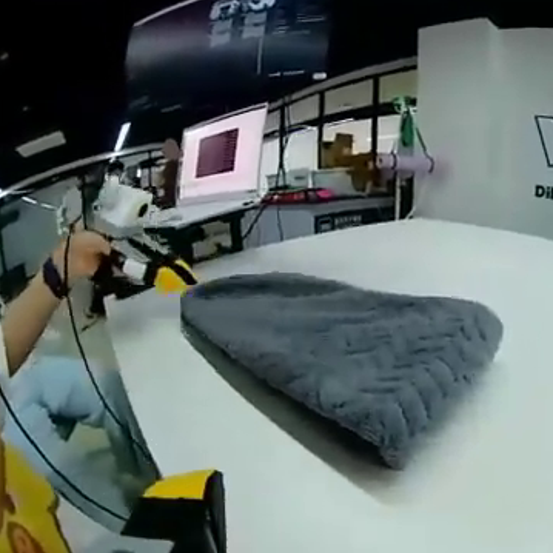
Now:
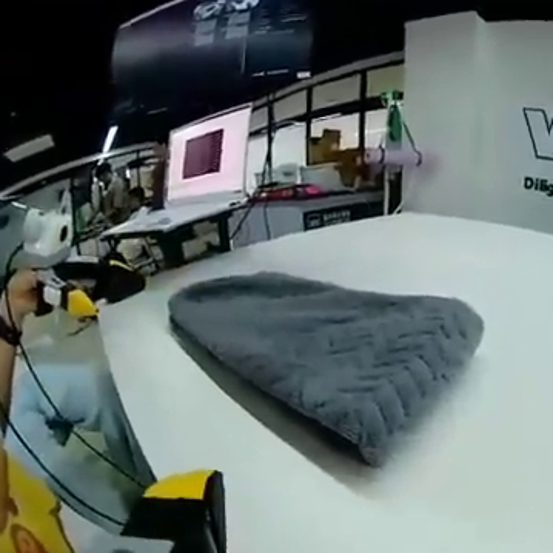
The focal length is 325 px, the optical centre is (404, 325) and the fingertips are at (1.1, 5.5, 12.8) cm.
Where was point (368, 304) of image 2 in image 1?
[385, 304]
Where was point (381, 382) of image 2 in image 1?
[402, 384]
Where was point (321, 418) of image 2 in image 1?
[339, 419]
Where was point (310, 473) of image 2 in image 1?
[325, 475]
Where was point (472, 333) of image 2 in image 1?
[491, 336]
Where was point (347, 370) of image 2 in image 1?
[366, 370]
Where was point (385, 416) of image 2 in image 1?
[408, 418]
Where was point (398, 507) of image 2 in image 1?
[415, 511]
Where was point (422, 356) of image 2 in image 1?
[443, 358]
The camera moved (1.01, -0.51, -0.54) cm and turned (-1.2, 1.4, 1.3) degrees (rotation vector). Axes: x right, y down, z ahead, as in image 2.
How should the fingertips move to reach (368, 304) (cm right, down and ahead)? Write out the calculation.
Match in image 1: (385, 304)
Lens distortion: small
With the camera's turn undone = (385, 304) rotated by (1.2, -1.4, -1.3) degrees = (376, 298)
Disparity in x = 376 - 368 = 8 px, too small to triangulate
Depth by eye ≈ 32.9 cm
Right of the camera = (x - centre x) × depth / focal length = (368 - 404) × 32.9 / 325 = -3.6 cm
Down from the camera = (y - centre y) × depth / focal length = (304 - 325) × 32.9 / 325 = -2.1 cm
From the fingertips = (right, down, depth) - fingertips = (-3.6, -2.1, 32.9) - (1.1, 5.5, 12.8) = (-4.7, -7.6, 20.1) cm
Would the fingertips close on that exact spot? no
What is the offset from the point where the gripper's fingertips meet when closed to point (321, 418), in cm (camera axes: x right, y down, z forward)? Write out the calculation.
Match in image 1: (339, 419)
Lens distortion: too large to triangulate
Depth by eye ≈ 19.3 cm
Right of the camera ≈ -5.2 cm
Down from the camera ≈ 5.8 cm
From the fingertips = (right, down, depth) - fingertips = (-5.2, 5.8, 19.3) - (1.1, 5.5, 12.8) = (-6.3, 0.3, 6.5) cm
Would the fingertips close on that exact spot? no
